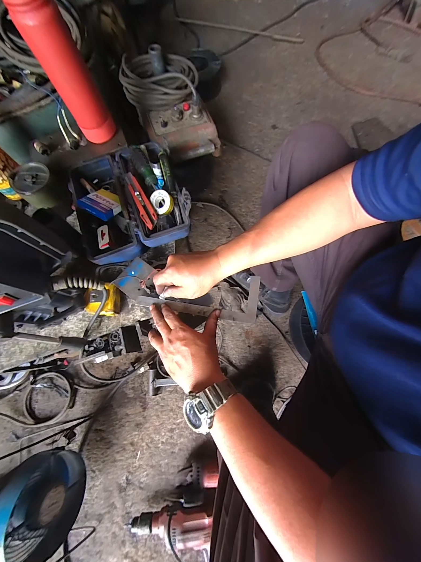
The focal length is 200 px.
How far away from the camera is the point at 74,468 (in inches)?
22.50

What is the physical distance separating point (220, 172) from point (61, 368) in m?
1.017

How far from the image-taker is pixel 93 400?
0.690 meters

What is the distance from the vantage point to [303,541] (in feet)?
0.572

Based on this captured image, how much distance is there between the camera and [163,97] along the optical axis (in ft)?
1.962

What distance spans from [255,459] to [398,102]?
147.7 cm

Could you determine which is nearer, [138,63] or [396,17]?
[138,63]

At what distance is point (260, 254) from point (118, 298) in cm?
32.9

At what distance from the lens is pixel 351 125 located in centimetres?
93.3

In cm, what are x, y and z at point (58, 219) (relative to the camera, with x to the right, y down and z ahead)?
(-32.0, -12.9, 42.8)

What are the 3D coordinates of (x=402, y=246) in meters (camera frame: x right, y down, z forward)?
(0.290, -0.053, 0.311)

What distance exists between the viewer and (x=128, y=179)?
483 millimetres

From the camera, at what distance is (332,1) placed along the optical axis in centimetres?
108.8

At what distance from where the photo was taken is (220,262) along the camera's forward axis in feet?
1.100

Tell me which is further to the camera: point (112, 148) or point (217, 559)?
point (112, 148)

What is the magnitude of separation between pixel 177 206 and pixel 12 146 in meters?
0.500

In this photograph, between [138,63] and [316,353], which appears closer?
[316,353]

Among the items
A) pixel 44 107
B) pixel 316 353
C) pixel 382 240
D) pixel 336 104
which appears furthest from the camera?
pixel 336 104

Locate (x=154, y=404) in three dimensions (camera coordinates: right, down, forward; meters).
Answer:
(-0.190, 0.416, 0.683)

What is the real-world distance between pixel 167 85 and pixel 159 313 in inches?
25.84

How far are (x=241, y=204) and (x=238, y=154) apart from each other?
0.900ft

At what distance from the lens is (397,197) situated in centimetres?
23.6

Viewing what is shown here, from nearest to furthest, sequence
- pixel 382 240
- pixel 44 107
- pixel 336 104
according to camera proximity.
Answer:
pixel 382 240 < pixel 44 107 < pixel 336 104
